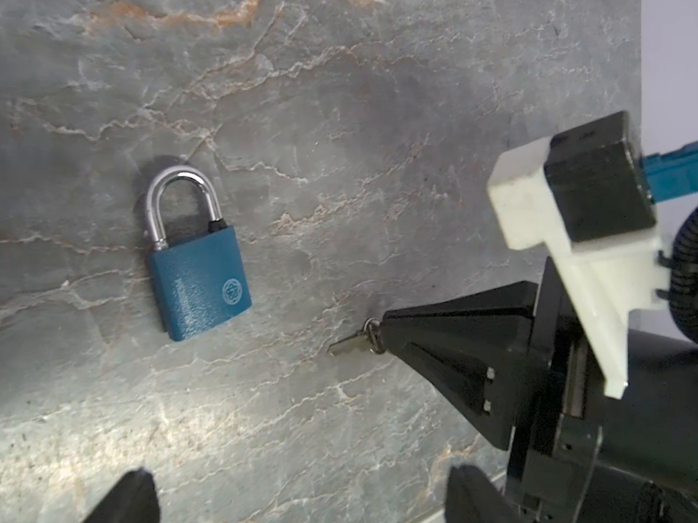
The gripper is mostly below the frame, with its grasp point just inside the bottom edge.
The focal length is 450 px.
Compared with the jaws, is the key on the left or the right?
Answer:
The answer is right.
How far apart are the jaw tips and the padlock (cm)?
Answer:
Roughly 9.9 cm.
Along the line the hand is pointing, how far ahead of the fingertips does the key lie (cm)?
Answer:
Roughly 14.0 cm ahead of the tips.
